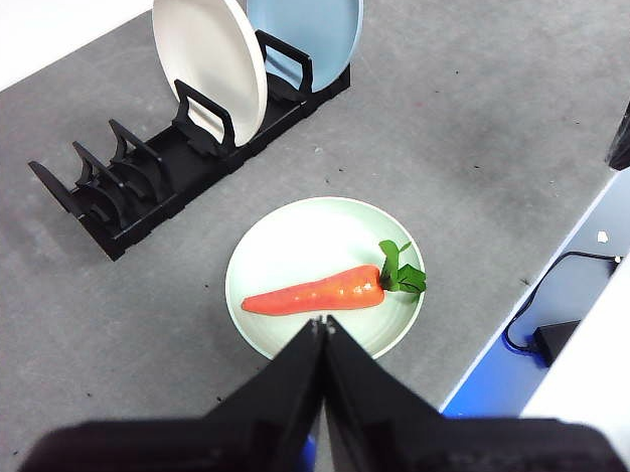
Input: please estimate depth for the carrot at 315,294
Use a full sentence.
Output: The carrot at 315,294 appears at a camera distance of 44.9 centimetres.
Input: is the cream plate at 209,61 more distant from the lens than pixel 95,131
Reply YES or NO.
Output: NO
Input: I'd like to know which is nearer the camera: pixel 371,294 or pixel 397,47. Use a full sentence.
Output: In this photo, of pixel 371,294 and pixel 397,47, the one closer to the camera is pixel 371,294.
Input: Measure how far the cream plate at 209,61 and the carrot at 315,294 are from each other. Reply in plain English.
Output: Straight-line distance, the cream plate at 209,61 to the carrot at 315,294: 32.5 centimetres.
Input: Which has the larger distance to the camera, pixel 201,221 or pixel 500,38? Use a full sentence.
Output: Between pixel 500,38 and pixel 201,221, the one that lies farther from the camera is pixel 500,38.
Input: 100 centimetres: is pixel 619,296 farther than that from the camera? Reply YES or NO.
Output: NO
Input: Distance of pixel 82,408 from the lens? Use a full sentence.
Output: From where the picture was taken, pixel 82,408 is about 43.1 centimetres away.
